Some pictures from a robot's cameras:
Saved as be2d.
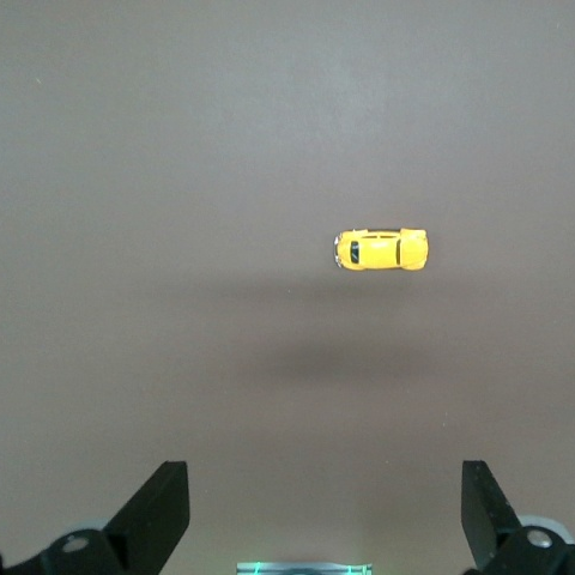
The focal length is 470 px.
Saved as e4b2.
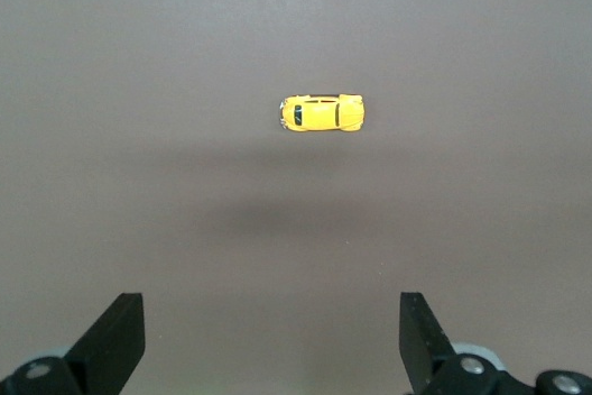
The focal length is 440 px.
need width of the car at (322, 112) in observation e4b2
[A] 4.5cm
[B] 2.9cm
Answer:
[A]
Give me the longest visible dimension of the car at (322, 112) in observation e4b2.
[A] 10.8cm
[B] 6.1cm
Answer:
[A]
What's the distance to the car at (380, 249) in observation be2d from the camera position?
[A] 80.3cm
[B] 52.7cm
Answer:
[B]
